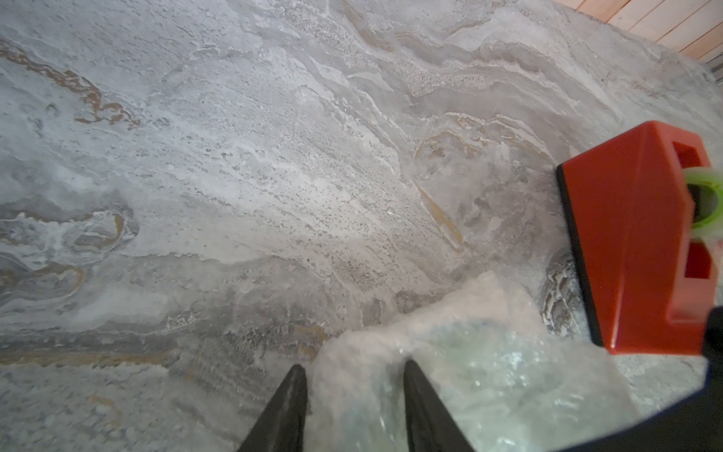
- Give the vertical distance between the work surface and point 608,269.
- Relative to the work surface, the height of point 608,269 is 2.1 cm.
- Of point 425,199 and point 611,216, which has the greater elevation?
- Of point 425,199 and point 611,216, point 611,216 is higher.
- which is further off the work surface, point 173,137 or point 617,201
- Of point 173,137 and point 617,201, point 617,201 is higher.
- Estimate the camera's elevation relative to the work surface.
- The lens's height over the work surface is 14.6 cm.
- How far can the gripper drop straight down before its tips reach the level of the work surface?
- The tool tip's height over the work surface is 4.6 cm.
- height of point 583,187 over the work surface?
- Measured up from the work surface, point 583,187 is at 1.8 cm.
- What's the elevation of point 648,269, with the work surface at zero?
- Point 648,269 is 4.2 cm above the work surface.
